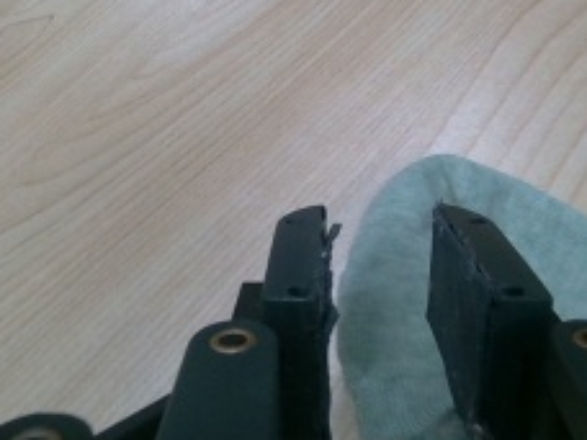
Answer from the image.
In the comparison between the table near (96, 78) and the sock near (572, 299), the closer to the camera is the sock.
Of the surface at (583, 9) and the surface at (73, 320), the one nearer the lens is the surface at (73, 320).
The distance from the camera to the surface at (24, 397) is 16.1 cm.
The surface at (361, 129) sits 18.6 cm from the camera.
The depth of the surface at (377, 147) is 18.3 cm.
Between the surface at (428, 420) and the surface at (557, 142), the nearer to the camera turns out to be the surface at (428, 420).
